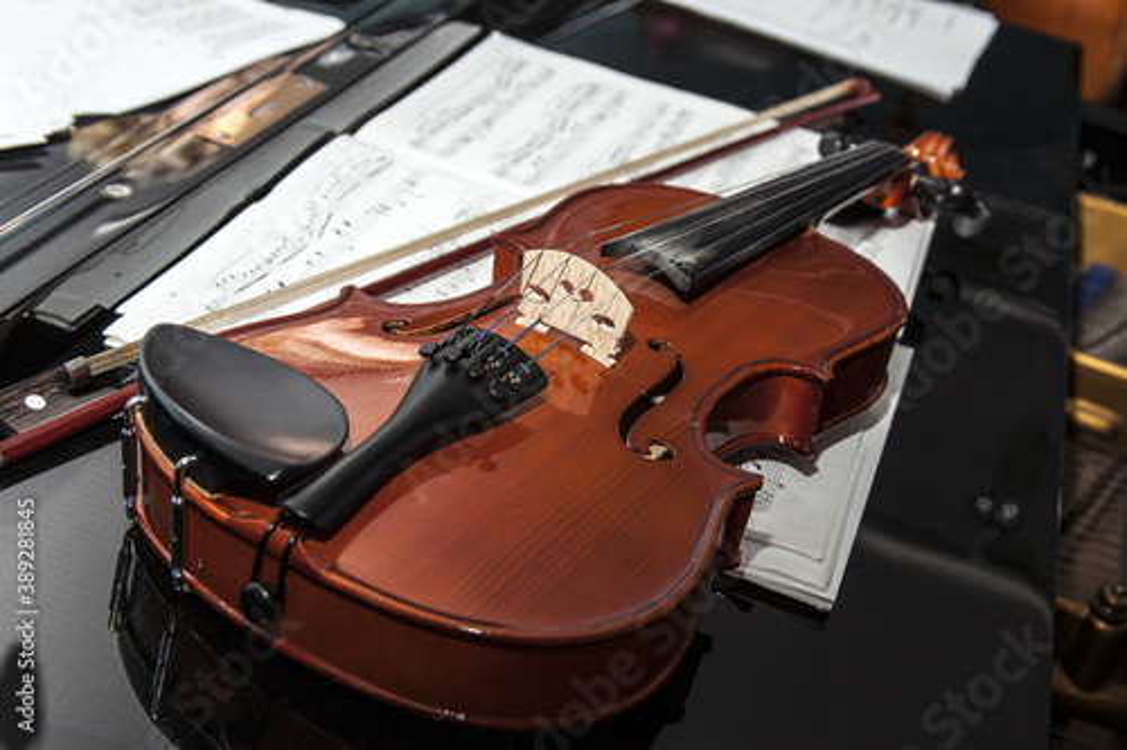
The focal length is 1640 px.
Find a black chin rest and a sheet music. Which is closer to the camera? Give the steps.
Black chin rest: pixel (242, 402), depth: about 54.5 cm
Sheet music: pixel (467, 179), depth: about 84.5 cm
Compare the depths: 54.5 < 84.5
Closer: black chin rest
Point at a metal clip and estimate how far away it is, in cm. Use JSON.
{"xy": [179, 521], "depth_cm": 54.6}
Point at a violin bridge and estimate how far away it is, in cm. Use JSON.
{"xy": [573, 302], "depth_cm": 63.0}
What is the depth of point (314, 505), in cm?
52.3
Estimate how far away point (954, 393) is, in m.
0.764
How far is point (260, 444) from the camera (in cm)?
53.0
